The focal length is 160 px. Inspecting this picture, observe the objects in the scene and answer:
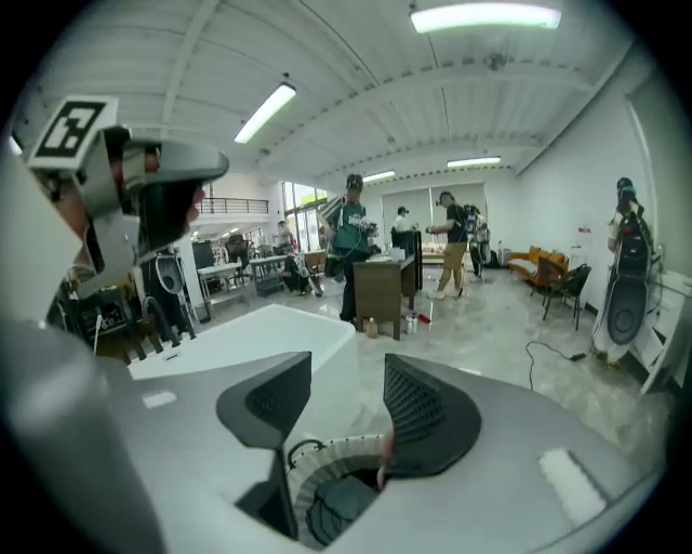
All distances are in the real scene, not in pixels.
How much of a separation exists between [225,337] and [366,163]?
13.714 ft

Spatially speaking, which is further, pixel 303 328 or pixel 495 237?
pixel 495 237

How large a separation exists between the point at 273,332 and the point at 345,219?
4.218 feet

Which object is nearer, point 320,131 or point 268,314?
point 268,314

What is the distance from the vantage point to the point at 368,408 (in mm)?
818

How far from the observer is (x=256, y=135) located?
6.368 ft

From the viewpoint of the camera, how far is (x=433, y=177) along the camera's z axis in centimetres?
413.9

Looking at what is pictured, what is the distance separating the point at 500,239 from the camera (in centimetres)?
363.5

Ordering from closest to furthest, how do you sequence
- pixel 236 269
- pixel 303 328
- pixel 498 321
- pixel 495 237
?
pixel 303 328
pixel 498 321
pixel 236 269
pixel 495 237

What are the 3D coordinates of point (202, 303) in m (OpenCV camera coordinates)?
(-2.433, 0.492, 2.150)

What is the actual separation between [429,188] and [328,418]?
5.523m

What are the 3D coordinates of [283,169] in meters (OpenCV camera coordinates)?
(-1.552, -2.473, 3.327)

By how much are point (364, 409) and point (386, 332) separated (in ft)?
2.955

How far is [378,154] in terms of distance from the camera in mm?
3113

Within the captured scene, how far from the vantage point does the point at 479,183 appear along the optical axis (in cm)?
353.6

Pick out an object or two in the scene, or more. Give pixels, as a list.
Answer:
- cloth (347, 504)

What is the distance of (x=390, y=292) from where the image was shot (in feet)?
4.642

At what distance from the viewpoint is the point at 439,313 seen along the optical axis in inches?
74.06
